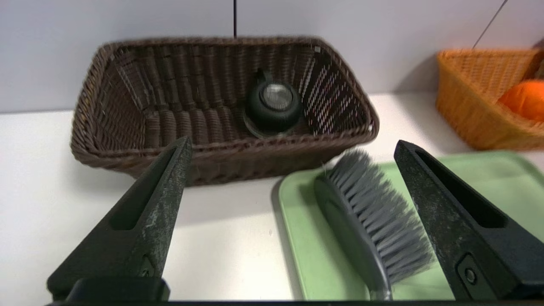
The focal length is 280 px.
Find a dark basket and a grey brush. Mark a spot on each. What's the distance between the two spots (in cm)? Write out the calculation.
Dark basket: pixel (165, 89), depth ≈ 38.0 cm
Grey brush: pixel (372, 220), depth ≈ 27.1 cm
Offset in the image plane ≈ 29.3 cm
Depth offset = 38.0 - 27.1 = 10.9 cm
Total distance = √(offset in the image plane² + depth offset²) = √(29.3² + 10.9²) = 31.3 cm
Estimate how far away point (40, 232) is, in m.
0.278
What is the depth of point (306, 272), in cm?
27.6
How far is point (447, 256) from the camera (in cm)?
8.6
